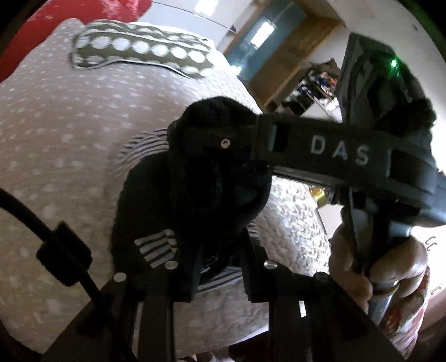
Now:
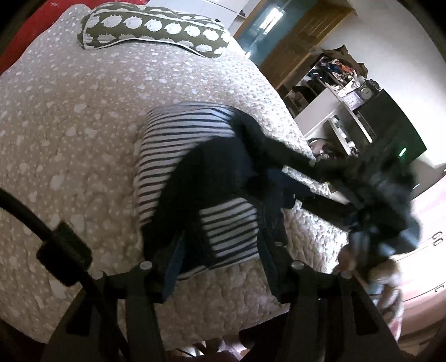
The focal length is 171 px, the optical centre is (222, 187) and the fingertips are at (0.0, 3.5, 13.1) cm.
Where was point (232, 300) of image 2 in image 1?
[209, 321]
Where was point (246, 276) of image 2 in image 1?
[224, 300]
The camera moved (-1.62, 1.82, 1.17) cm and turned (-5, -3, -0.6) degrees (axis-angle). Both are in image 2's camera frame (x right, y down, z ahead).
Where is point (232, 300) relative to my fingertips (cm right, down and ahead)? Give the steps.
In image 1: (209, 321)
Lens distortion: too large to triangulate
Estimated depth: about 14.0 cm
Right of the camera: about 0.9 cm
Down from the camera: about 11.1 cm
From the fingertips = (right, down, depth) - fingertips = (0.9, 11.1, 14.0) - (0.0, 3.5, 13.1) = (0.9, 7.6, 0.9) cm
If I closed now, would that point be between the fingertips? no
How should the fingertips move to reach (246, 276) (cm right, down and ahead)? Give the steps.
In image 1: (224, 300)
Lens distortion: too large to triangulate
Estimated depth: about 15.7 cm
Right of the camera: about 2.5 cm
Down from the camera: about 9.2 cm
From the fingertips = (right, down, depth) - fingertips = (2.5, 9.2, 15.7) - (0.0, 3.5, 13.1) = (2.5, 5.7, 2.6) cm
If I closed now, would that point be between the fingertips? no
